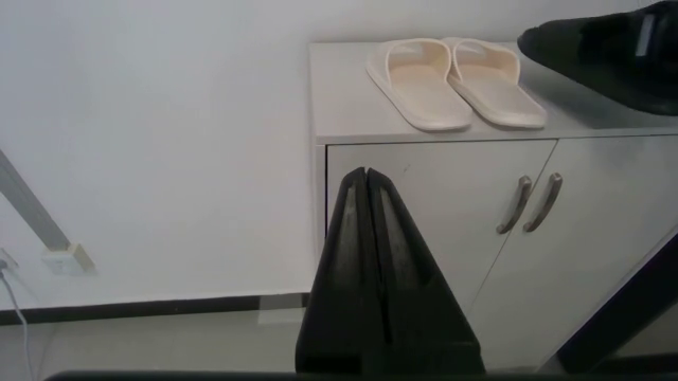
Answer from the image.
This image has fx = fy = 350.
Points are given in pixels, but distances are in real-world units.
distance from pixel [61, 177] to pixel [542, 189] is roughly 70 cm
In camera coordinates, pixel [501, 112] has a depth of 30 cm.
A straight line from the cream slippers seen at [456, 79] to pixel [273, 187] would be 38 cm long.
The distance from pixel [595, 48] to pixel [163, 110] is 53 cm.
The range from the camera to the cream slippers seen at [456, 79] is 33 cm.
The camera is separated from pixel [61, 177] by 56 cm.
